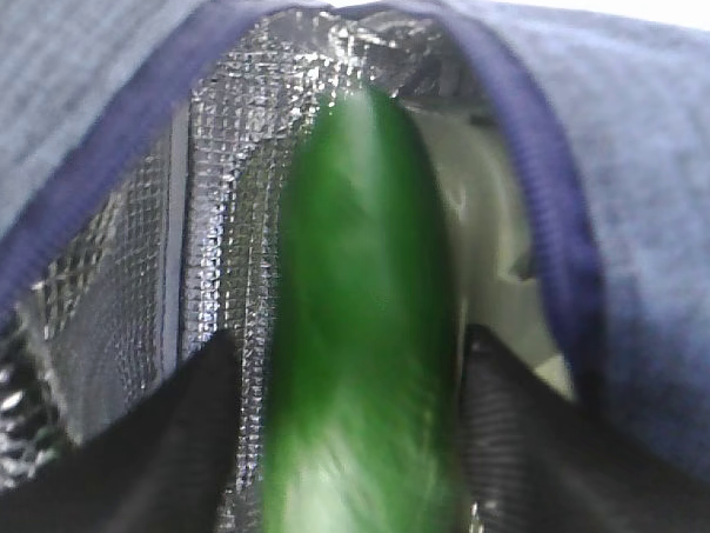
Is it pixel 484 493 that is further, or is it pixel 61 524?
pixel 484 493

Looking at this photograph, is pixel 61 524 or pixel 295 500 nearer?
pixel 61 524

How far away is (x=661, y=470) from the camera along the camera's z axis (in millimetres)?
72

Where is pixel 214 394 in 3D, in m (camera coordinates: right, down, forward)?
(-0.024, 0.022, 0.099)

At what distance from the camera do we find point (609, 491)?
0.067m

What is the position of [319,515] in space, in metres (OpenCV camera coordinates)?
(-0.006, 0.044, 0.104)

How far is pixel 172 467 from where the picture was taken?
80 millimetres

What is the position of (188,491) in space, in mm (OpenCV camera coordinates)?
(-25, 33, 88)

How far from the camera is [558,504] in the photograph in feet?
0.227

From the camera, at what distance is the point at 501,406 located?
0.093 m

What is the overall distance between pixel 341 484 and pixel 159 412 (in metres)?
0.035

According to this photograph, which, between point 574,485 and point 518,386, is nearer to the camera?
point 574,485

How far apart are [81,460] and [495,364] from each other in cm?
6.5

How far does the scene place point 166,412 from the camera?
0.286ft

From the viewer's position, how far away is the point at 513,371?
9.8 cm

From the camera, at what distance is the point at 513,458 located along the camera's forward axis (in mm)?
88

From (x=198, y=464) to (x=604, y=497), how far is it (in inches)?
2.30

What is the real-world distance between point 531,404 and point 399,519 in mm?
34

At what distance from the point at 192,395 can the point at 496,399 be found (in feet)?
0.160

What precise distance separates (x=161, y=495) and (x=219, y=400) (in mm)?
27

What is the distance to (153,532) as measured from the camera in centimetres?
7.3
